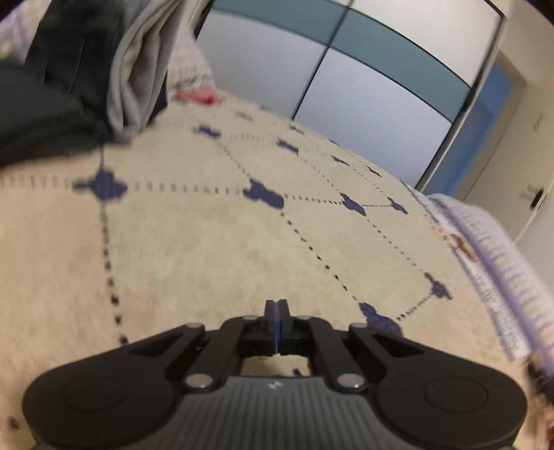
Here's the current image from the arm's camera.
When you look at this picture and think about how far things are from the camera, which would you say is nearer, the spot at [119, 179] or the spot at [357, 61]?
spot at [119, 179]
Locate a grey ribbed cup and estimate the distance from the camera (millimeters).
grey ribbed cup not visible
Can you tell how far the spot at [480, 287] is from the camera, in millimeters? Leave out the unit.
462
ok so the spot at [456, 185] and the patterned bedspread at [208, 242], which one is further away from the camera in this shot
spot at [456, 185]
